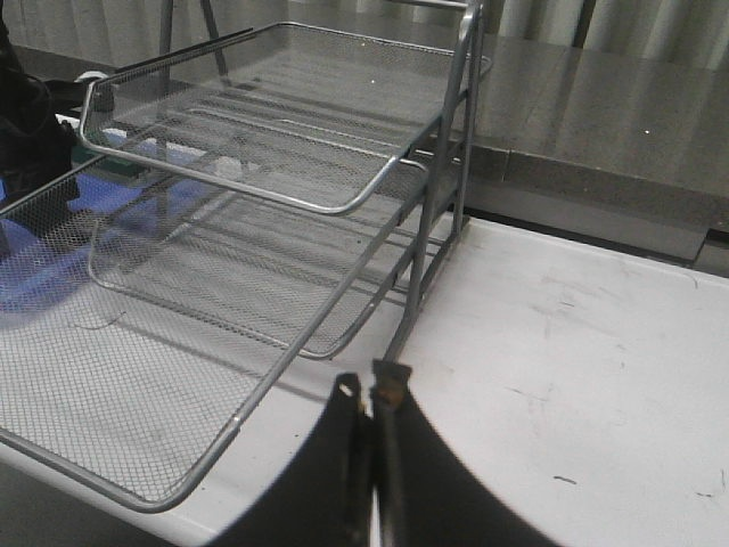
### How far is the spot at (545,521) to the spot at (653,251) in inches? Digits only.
14.2

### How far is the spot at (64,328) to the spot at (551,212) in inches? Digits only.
19.4

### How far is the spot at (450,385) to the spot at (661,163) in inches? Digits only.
13.8

